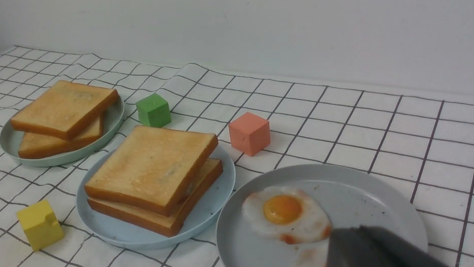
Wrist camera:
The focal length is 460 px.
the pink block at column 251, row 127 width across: 5 cm.
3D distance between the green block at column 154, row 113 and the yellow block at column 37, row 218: 22 cm.
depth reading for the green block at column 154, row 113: 64 cm.
